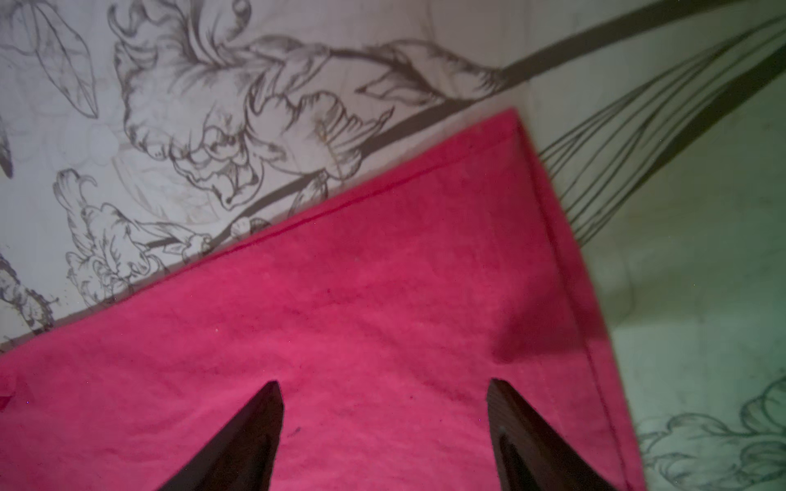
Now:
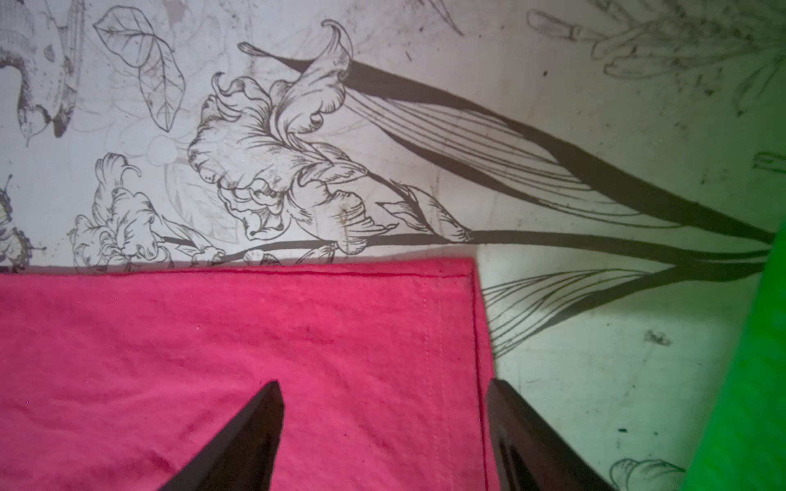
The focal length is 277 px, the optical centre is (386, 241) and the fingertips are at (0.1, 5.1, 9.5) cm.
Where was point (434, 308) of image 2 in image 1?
[476, 205]
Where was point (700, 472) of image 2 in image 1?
out of view
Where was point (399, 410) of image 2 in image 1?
[467, 351]
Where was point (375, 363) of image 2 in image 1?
[419, 305]
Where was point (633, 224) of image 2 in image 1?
out of view
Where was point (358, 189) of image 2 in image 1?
[327, 83]
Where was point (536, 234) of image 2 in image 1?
[607, 26]
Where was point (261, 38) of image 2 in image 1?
out of view
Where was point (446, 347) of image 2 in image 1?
[506, 253]
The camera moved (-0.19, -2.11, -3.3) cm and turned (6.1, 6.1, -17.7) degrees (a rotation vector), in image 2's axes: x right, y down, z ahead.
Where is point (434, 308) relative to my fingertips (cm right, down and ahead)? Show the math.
Match in image 1: (476, 205)
Lens distortion: small, but non-square pixels can throw off triangulation
Estimated depth ≈ 12.3 cm
Right of the camera ≈ 2.1 cm
Down from the camera ≈ 2.8 cm
Offset = (right, down, depth) − fingertips = (2.1, 2.8, 12.3) − (0.1, 5.1, 9.5) = (2.0, -2.3, 2.8) cm
Would the fingertips close on that exact spot? no
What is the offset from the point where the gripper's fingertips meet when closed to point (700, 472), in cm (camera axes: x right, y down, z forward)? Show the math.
Match in image 1: out of view, so can't triangulate
Estimated depth ≈ 10.1 cm
Right of the camera ≈ 11.5 cm
Down from the camera ≈ 7.9 cm
Offset = (right, down, depth) − fingertips = (11.5, 7.9, 10.1) − (0.1, 5.1, 9.5) = (11.4, 2.8, 0.6) cm
Would the fingertips close on that exact spot? no
